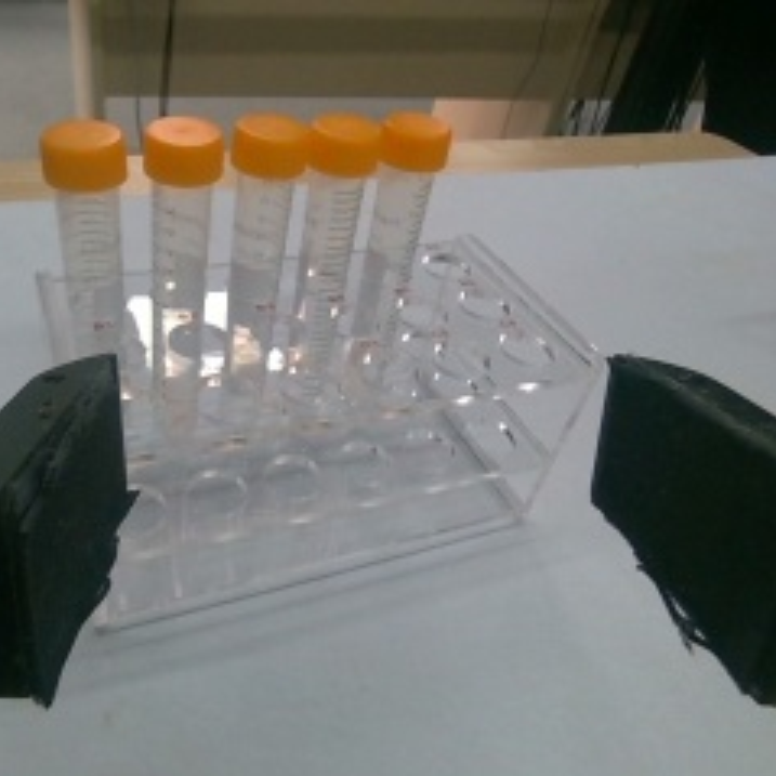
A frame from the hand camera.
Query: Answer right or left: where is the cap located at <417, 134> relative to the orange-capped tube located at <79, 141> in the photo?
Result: right
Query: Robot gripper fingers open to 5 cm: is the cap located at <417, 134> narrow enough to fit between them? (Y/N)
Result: Y
